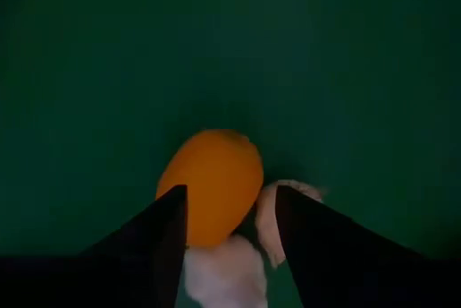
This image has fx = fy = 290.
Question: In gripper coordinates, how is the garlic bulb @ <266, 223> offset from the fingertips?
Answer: right by 0.028 meters, down by 0.054 meters, forward by 0.065 meters

